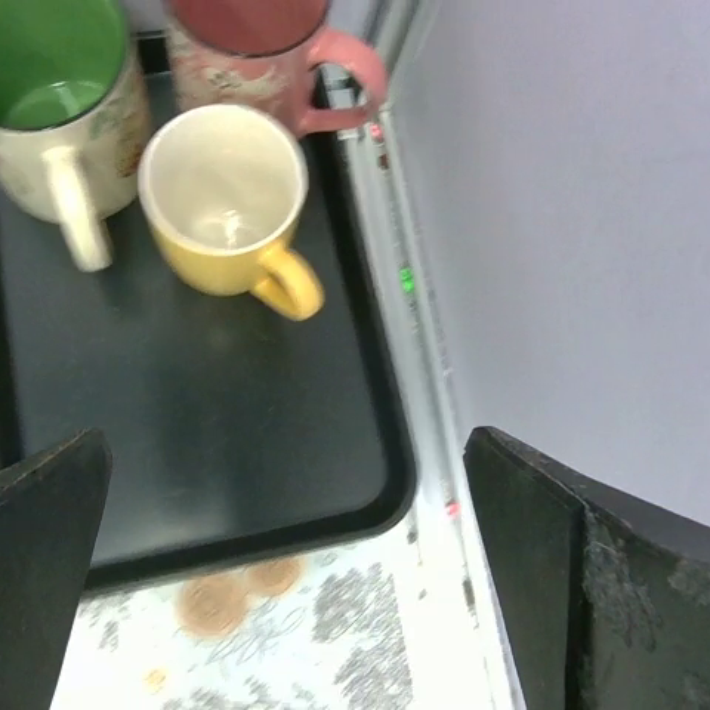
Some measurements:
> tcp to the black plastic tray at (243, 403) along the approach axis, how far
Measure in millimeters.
154
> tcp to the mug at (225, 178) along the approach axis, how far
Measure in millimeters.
240
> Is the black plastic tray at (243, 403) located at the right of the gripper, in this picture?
no
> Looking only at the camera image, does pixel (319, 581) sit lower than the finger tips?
yes
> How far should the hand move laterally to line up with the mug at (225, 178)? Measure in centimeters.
left by 3.7
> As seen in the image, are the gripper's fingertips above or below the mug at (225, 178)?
below
